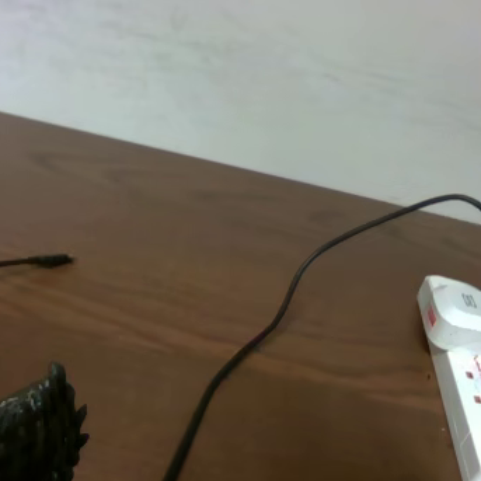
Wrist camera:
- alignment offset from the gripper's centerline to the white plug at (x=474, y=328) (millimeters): right 133, down 123
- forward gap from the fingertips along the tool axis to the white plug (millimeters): 213
